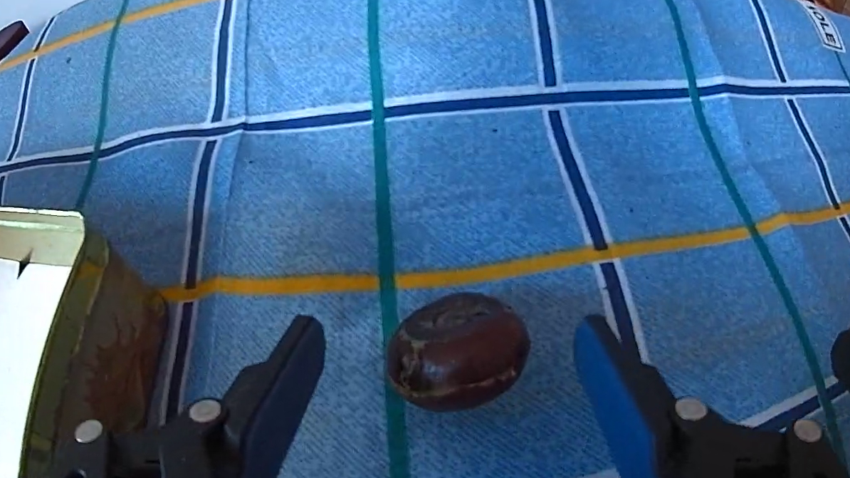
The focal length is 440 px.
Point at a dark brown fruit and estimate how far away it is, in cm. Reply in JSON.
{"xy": [459, 352], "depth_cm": 10.1}
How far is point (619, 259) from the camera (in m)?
0.150
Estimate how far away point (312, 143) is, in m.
0.178
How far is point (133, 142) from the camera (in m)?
0.172
